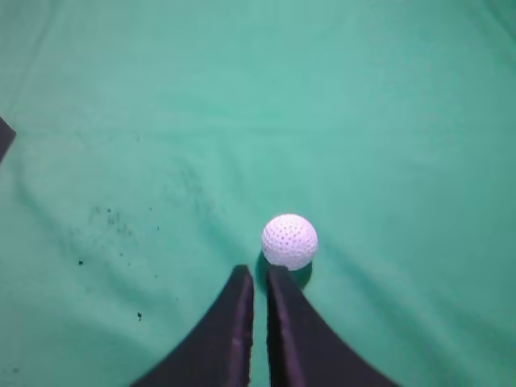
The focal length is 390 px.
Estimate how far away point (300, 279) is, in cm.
29.3
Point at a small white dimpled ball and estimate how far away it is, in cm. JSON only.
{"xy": [289, 241], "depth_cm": 26.9}
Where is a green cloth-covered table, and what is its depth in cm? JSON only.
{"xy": [387, 122], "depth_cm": 36.3}
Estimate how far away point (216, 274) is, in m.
0.299
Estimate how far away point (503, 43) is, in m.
0.404
